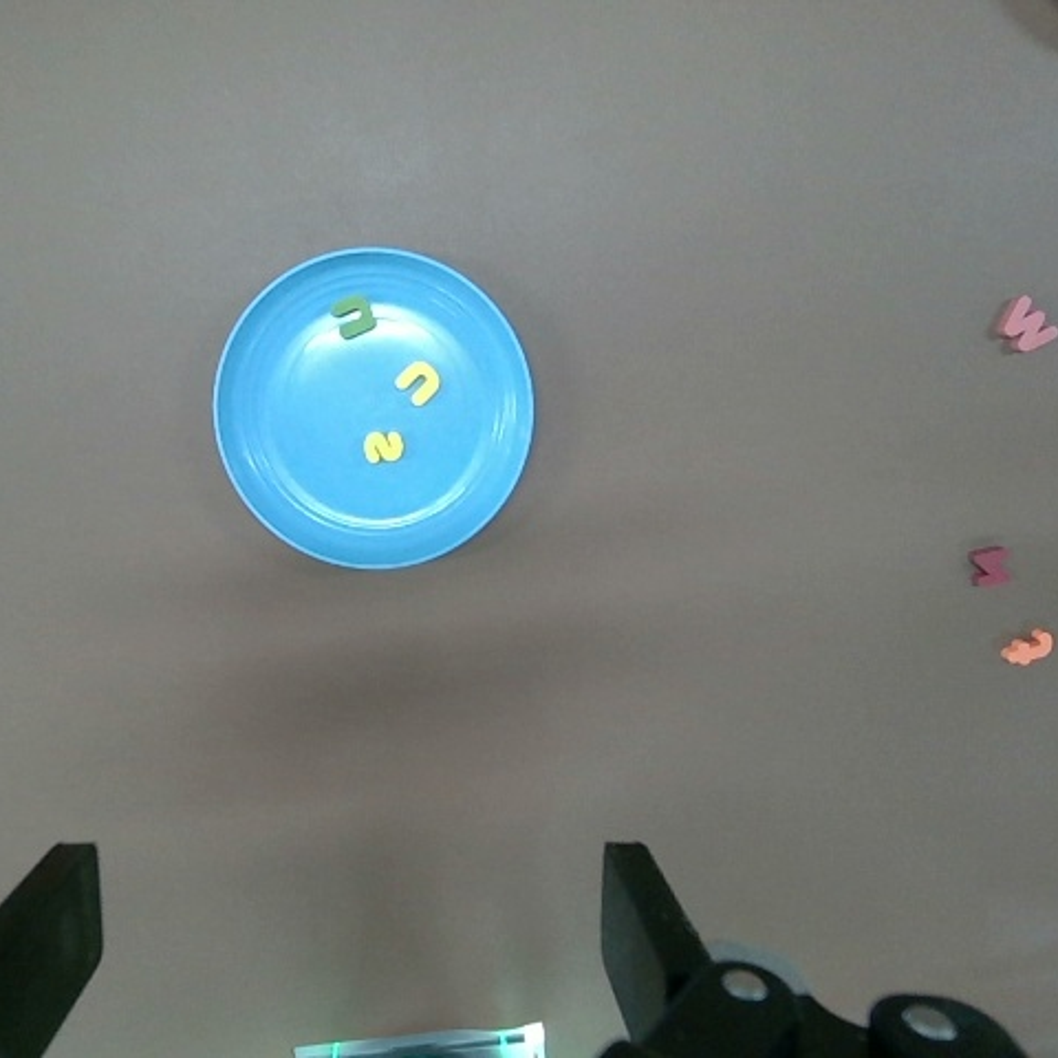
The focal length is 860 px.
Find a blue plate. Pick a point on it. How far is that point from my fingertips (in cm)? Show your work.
Where the fingertips would meet: at (354, 861), depth ≈ 16.4 cm
Blue plate: at (373, 468), depth ≈ 55.2 cm
Forward = object depth − fingertip depth = 55.2 − 16.4 = 38.8 cm
Right of the fingertips ≈ -1.2 cm
Down from the fingertips ≈ -10.8 cm
Straight-line distance = √(forward² + right² + down²) = √(38.8² + (-1.2)² + (-10.8)²) = 40.3 cm
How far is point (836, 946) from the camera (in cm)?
64.2
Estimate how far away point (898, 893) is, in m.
0.632
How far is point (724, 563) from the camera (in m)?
0.575
